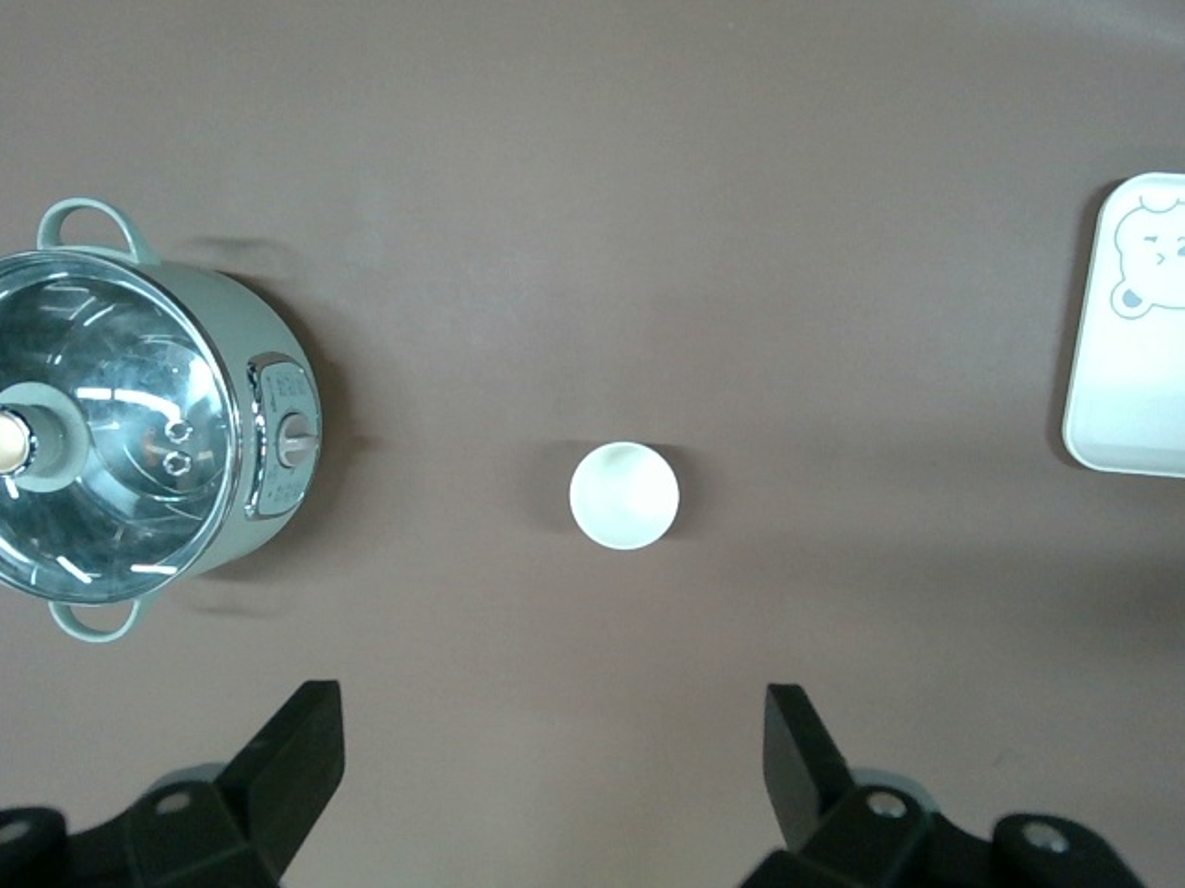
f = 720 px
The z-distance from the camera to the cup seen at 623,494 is 0.510 m.
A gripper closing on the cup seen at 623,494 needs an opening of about 0.075 m.
